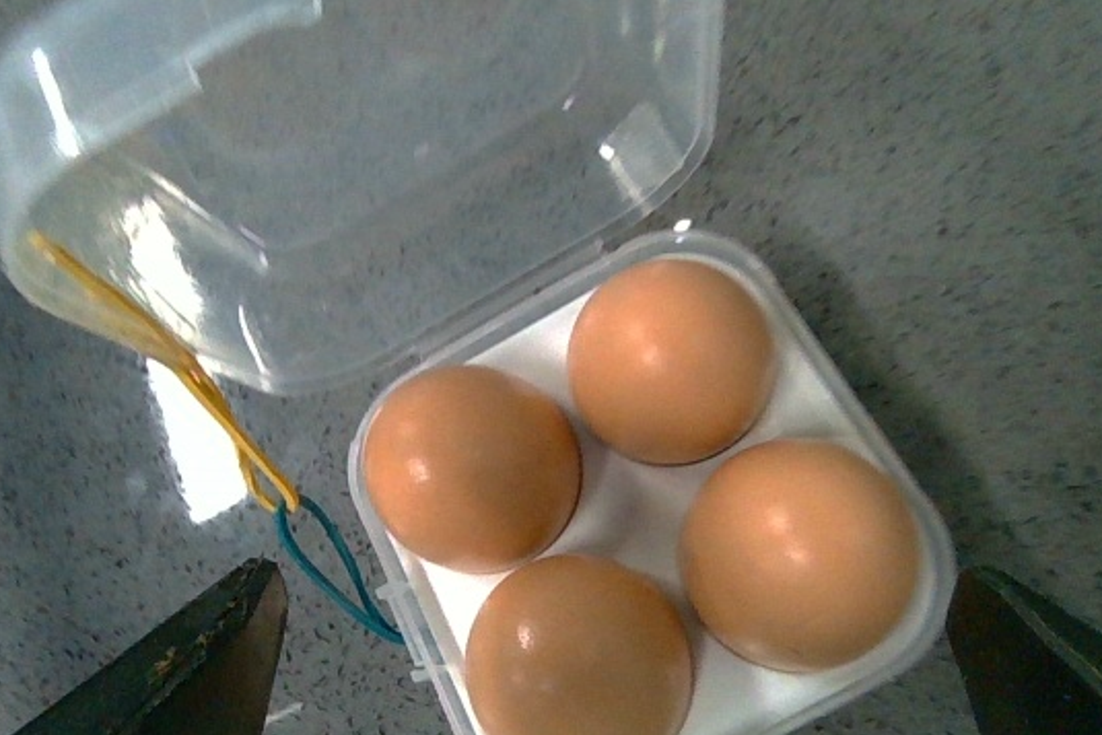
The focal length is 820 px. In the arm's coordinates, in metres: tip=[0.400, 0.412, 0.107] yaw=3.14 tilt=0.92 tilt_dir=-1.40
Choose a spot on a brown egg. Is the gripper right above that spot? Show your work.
Brown egg: at (581, 668)
Spot straight below the gripper: (635, 624)
Error right in the image ≈ -0.009 m
Error up in the image ≈ -0.007 m
Image right, in the arm's axes = (cos(yaw), sin(yaw)) = (cos(3.14), sin(3.14)) = (-1.000, 0.002)
Image up, in the arm's axes = (-sin(yaw), cos(yaw)) = (-0.002, -1.000)
Move = error right × image right + error up × image up = -0.009 × (-1.000, 0.002) + (-0.007) × (-0.002, -1.000) = (0.009, 0.007) m
Target = tip + move = (0.400, 0.412) + (0.009, 0.007) = (0.409, 0.419) m
Length of the move = √(0.009² + 0.007²) = 0.011 m
Lined up (within 0.02 m)? 0.011 < 0.02, so yes
